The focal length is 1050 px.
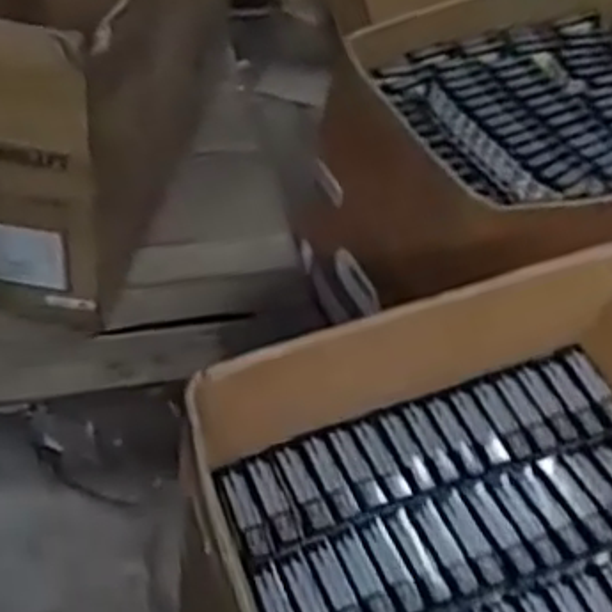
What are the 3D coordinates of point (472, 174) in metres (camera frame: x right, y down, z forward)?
(0.193, -0.153, 1.234)

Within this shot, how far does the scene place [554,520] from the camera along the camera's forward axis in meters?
0.728

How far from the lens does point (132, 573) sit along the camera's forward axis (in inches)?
51.15

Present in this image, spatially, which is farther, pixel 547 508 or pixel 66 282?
pixel 66 282

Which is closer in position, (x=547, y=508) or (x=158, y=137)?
(x=547, y=508)

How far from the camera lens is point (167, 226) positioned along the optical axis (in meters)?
1.470

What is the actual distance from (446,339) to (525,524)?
0.136m

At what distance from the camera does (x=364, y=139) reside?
1.314 m

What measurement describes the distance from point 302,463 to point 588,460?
202mm

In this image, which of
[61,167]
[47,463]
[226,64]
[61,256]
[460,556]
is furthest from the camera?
[226,64]

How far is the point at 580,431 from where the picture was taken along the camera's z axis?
76.7cm

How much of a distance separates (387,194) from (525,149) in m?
0.173

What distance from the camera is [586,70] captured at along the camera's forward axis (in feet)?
4.584

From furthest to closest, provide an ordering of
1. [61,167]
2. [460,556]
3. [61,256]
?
[61,256] > [61,167] > [460,556]

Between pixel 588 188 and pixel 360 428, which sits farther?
pixel 588 188

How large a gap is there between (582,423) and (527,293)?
0.424ft

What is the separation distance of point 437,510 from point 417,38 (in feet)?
2.645

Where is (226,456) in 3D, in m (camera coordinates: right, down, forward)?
(-0.053, 0.099, 0.696)

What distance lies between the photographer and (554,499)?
2.423 feet

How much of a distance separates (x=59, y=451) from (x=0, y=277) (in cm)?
25.6

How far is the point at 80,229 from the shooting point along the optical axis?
4.011 ft

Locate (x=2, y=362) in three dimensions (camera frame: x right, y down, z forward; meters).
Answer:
(-0.379, 0.071, 1.299)

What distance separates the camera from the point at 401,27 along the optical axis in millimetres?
1336
